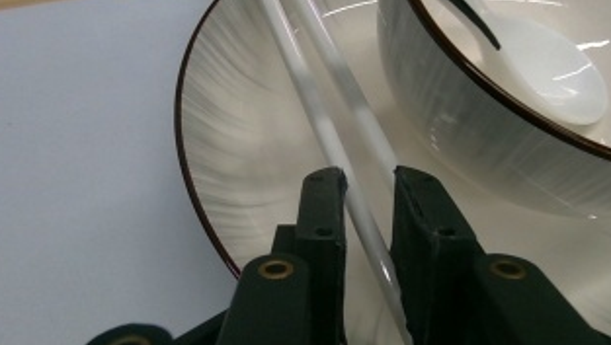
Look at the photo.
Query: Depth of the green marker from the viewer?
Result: no green marker in this image
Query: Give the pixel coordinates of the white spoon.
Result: (543,63)
